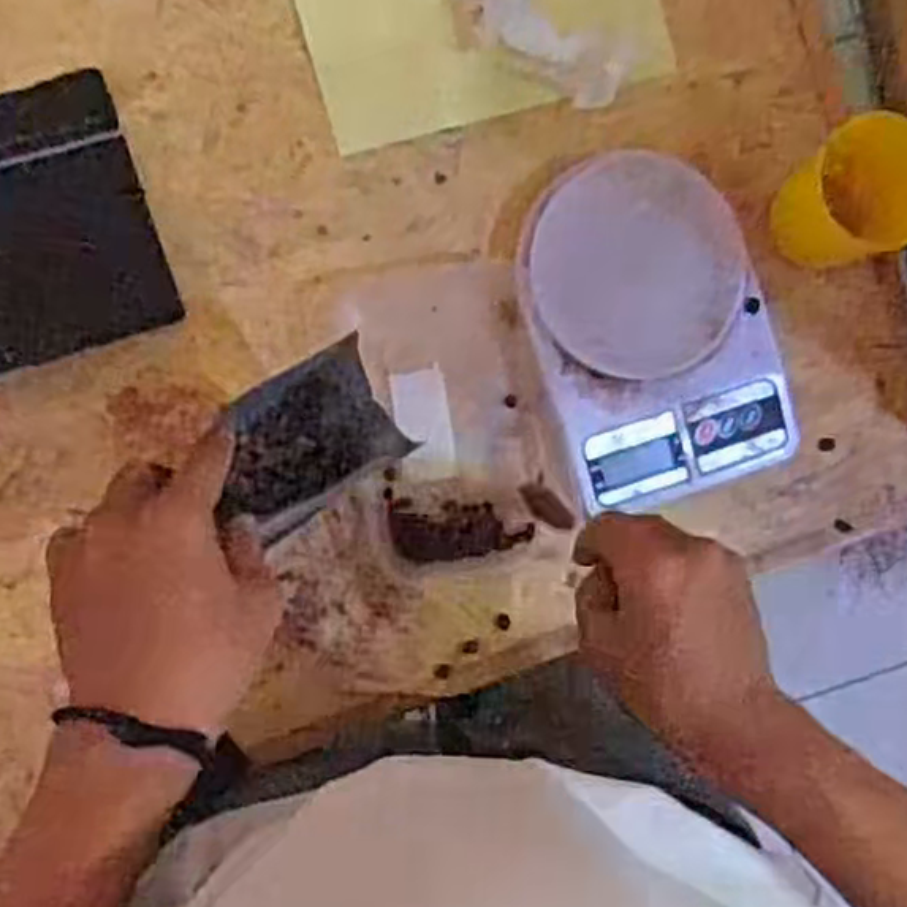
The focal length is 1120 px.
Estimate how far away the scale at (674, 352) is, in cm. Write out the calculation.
Edge pixels: (597, 155), (693, 493)
Physical size ≈ 20.6 cm
Apparent size = √((693 - 597)² + (493 - 155)²) = 351 px
Distance = focal length · physical size / apparent size = 1120 · 20.6 / 351 = 65.7 cm
